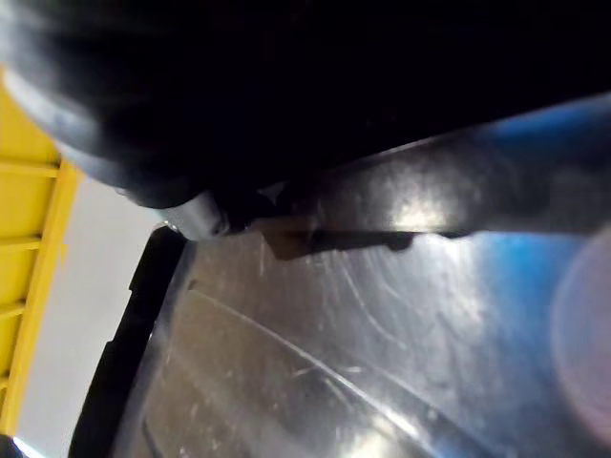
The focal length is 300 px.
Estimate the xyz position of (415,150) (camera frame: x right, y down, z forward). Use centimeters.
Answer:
(3.6, -2.7, 8.7)

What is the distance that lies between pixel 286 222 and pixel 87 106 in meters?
0.07

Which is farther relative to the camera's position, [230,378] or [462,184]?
[230,378]

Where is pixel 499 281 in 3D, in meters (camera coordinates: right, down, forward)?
(0.047, 0.008, 0.069)

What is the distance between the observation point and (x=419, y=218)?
3.30 inches

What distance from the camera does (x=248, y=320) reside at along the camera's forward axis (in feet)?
0.40

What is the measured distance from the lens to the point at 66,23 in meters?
0.04

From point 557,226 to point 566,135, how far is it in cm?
2.1

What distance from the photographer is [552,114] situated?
69mm

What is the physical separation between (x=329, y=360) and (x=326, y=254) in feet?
0.11

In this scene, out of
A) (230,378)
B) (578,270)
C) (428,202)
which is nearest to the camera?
(578,270)

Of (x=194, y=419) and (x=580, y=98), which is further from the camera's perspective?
(x=194, y=419)

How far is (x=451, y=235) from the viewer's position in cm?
7.8

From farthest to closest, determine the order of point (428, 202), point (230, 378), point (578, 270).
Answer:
point (230, 378) → point (428, 202) → point (578, 270)

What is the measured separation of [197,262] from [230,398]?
0.219 feet

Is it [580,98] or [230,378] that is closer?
[580,98]

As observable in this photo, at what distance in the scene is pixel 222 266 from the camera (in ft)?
0.45

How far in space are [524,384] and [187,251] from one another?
0.474ft

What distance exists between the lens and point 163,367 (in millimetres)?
154

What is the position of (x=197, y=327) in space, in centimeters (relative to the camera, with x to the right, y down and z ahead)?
(-4.4, 4.0, 14.2)

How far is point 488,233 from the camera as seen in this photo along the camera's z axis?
0.07 metres

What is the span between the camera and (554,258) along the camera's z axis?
0.208ft
